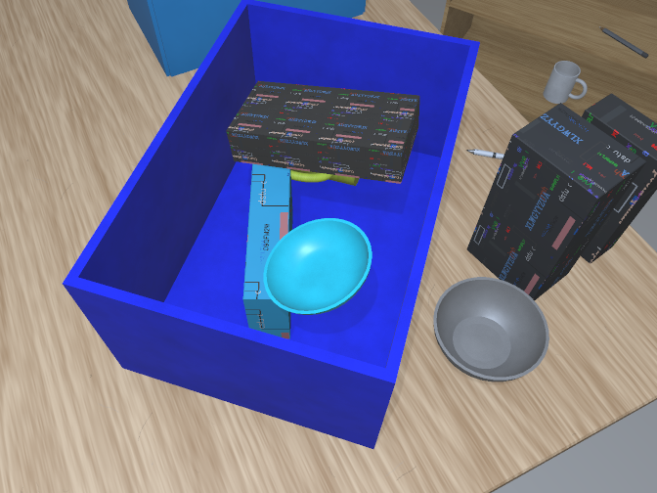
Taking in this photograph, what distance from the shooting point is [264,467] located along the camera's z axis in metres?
0.532

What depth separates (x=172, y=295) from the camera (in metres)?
0.624

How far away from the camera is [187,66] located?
2.689 feet

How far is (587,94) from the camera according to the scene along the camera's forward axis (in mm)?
1630

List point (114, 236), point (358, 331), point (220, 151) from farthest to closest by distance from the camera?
1. point (220, 151)
2. point (358, 331)
3. point (114, 236)

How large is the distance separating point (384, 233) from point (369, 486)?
275 millimetres

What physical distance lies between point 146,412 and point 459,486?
0.978 feet

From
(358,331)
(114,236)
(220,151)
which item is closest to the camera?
(114,236)

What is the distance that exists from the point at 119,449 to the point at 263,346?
0.726 feet

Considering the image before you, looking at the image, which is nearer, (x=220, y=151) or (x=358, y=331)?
(x=358, y=331)

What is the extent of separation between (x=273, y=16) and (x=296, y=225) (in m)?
0.232

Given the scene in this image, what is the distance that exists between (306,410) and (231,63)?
0.374m

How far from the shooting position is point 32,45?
85.5cm

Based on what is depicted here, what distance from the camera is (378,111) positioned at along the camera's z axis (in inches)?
23.29

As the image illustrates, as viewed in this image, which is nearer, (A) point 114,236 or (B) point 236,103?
(A) point 114,236

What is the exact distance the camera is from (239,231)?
2.207 feet

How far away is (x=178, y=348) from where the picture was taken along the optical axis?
0.480m

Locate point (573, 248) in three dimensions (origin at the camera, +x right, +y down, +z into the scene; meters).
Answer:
(0.231, 0.002, 0.566)

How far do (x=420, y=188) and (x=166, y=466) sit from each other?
417 mm

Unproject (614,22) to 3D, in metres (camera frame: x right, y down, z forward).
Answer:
(0.681, -0.535, 1.431)

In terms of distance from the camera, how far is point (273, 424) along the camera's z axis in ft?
1.819

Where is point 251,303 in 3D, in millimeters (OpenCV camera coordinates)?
(-71, 52, 534)
